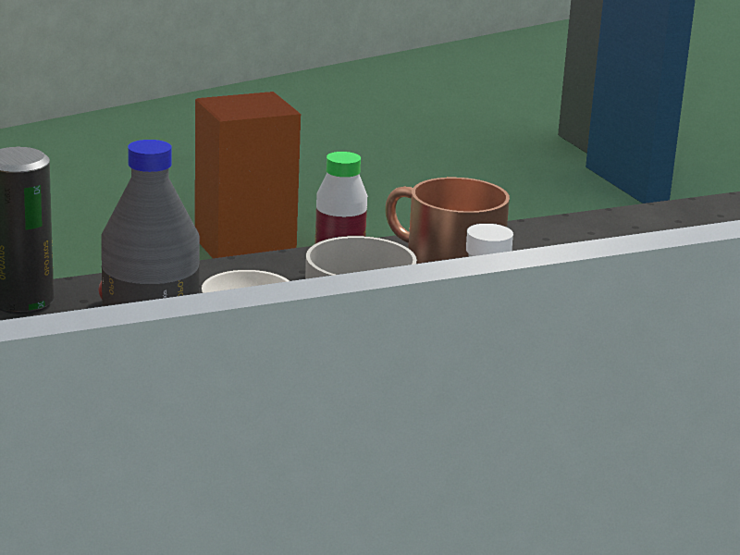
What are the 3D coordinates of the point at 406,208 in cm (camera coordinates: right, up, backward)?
(9.3, 17.6, -428.0)

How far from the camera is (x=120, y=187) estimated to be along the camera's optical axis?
14.181ft

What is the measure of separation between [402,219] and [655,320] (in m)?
3.376

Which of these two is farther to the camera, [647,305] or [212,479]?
[647,305]

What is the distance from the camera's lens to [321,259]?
1389 mm

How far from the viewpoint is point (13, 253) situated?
54.73 inches

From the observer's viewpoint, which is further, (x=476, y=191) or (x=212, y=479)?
(x=476, y=191)

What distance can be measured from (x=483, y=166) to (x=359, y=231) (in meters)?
3.140

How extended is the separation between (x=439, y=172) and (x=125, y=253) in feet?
11.189

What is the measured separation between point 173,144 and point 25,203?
3292 millimetres

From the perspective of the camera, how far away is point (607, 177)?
452.8 centimetres

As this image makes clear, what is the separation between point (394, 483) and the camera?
808mm

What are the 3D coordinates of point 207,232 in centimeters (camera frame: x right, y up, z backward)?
(-38.1, 10.5, -392.6)

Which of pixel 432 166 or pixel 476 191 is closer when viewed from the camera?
pixel 476 191

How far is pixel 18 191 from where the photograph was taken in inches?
53.88

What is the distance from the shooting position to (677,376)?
2.815 ft

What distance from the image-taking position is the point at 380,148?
184.84 inches
